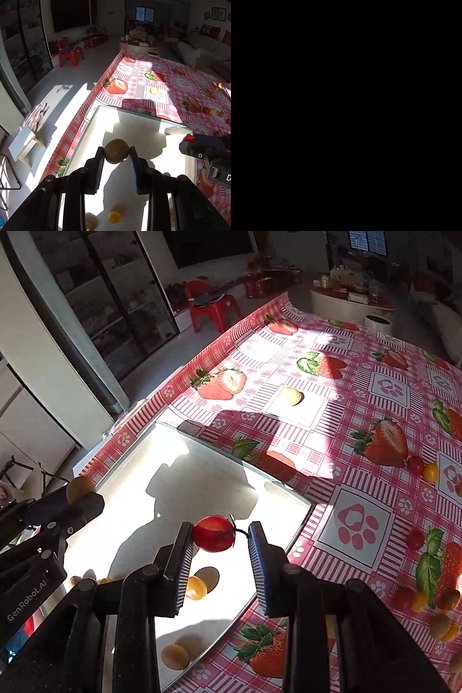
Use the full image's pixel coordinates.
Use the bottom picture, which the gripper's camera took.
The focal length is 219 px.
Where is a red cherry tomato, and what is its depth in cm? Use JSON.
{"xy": [213, 533], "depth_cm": 11.2}
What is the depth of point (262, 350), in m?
0.358
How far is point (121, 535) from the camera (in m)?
0.226
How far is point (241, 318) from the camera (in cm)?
173.6
